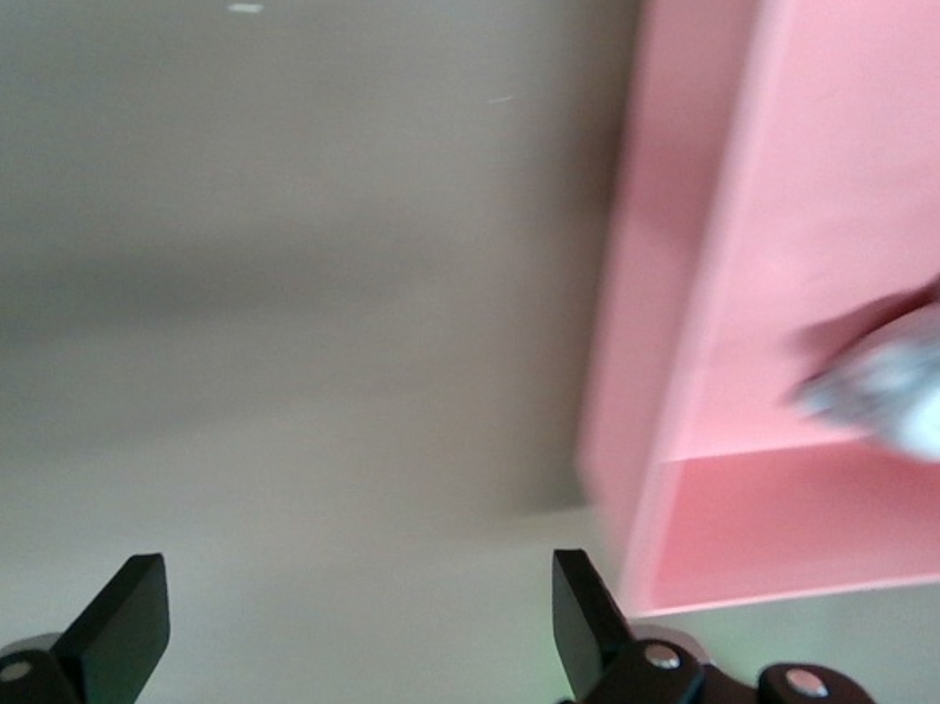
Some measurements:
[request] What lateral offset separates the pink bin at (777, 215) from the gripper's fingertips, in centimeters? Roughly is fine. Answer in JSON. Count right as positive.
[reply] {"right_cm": 20}
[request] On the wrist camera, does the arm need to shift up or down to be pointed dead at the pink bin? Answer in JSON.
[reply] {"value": "up"}
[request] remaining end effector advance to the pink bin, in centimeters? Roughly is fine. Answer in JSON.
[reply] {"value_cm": 18}
